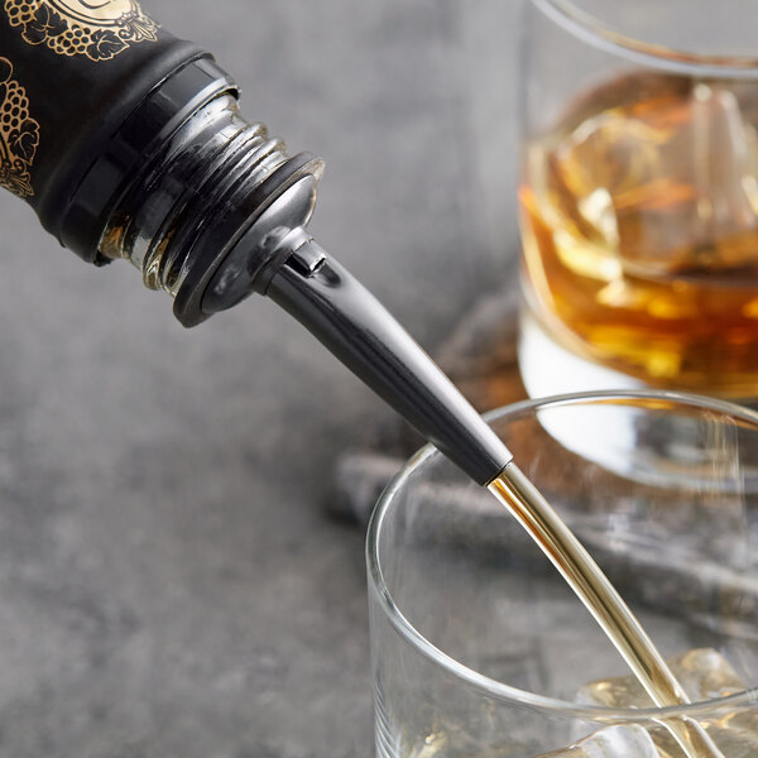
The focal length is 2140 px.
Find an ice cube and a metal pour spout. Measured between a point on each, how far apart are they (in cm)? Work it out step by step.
Ice cube: at (687, 672), depth ≈ 39.7 cm
Metal pour spout: at (375, 349), depth ≈ 36.6 cm
Offset across the image ≈ 8.3 cm
Depth offset = 39.7 − 36.6 = 3.1 cm
Distance = √(offset across the image² + depth offset²) = √(8.3² + 3.1²) = 8.9 cm
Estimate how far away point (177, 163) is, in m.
0.358
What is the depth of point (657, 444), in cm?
39.5
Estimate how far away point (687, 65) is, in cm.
47.4
